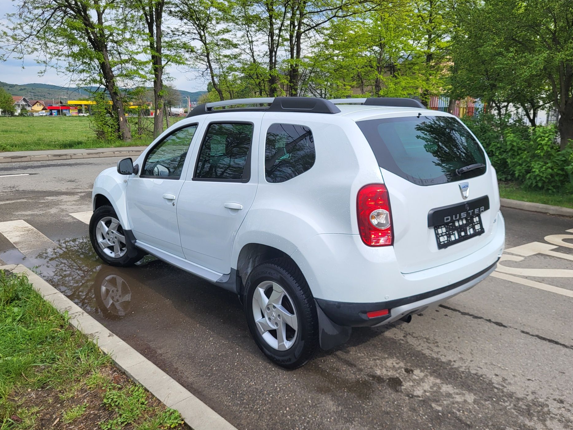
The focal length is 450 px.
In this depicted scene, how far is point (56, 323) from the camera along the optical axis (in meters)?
3.64

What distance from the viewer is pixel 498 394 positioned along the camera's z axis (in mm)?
2865

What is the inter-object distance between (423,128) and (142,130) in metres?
24.5

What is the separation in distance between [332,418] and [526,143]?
8.85 meters

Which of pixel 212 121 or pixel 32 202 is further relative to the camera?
pixel 32 202

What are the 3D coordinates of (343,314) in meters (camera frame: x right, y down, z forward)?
(0.35, 0.60, 2.71)

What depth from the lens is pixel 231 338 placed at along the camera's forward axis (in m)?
3.66

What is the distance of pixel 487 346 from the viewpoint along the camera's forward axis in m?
3.47

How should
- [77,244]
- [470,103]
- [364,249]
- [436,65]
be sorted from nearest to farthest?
[364,249] < [77,244] < [470,103] < [436,65]

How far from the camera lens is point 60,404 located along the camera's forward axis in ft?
9.00

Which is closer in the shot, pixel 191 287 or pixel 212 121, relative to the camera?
pixel 212 121

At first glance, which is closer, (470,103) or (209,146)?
(209,146)

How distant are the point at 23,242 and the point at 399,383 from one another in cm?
572

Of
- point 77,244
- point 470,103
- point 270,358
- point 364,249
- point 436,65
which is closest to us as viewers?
point 364,249

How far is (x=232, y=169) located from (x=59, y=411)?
197 centimetres

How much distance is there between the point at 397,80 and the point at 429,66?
3.13 meters

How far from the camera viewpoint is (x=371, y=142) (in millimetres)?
2797

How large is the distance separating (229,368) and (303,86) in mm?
19239

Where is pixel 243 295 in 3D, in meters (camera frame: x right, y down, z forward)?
(-0.34, 0.62, 3.48)

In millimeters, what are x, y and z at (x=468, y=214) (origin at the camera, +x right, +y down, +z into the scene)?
(1296, -6, 3180)

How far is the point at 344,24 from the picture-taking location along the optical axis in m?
19.0

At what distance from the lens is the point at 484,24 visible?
9.89 metres

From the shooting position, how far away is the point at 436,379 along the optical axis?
120 inches
